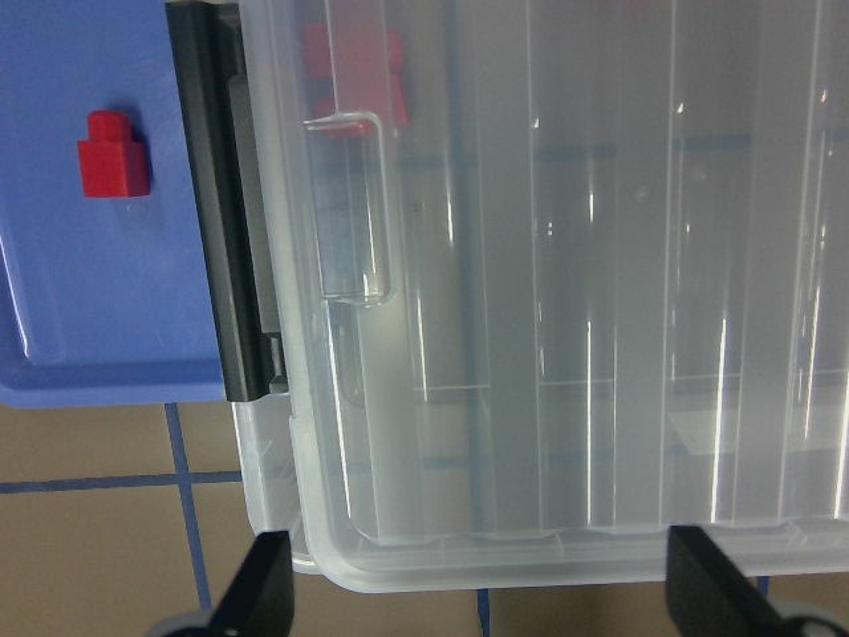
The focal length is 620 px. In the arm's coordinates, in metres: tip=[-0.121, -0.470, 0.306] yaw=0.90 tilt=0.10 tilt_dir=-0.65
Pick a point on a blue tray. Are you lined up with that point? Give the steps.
Blue tray: pixel (108, 324)
Going straight down, the gripper lands at: (446, 312)
Gap right in the picture ~ -0.254 m
Gap up in the picture ~ -0.004 m
Picture right, in the arm's axes = (cos(yaw), sin(yaw)) = (cos(0.90), sin(0.90)) = (0.622, 0.783)
Picture up, in the arm's axes = (-sin(yaw), cos(yaw)) = (-0.783, 0.622)
Move = gap right * picture right + gap up * picture up = -0.254 * (0.622, 0.783) + (-0.004) * (-0.783, 0.622) = (-0.155, -0.201) m
Target = tip + move = (-0.121, -0.470) + (-0.155, -0.201) = (-0.276, -0.671) m
Distance to move = sqrt((-0.155)**2 + (-0.201)**2) = 0.254 m
Lined up (within 0.02 m)? 0.254 >= 0.02, so no
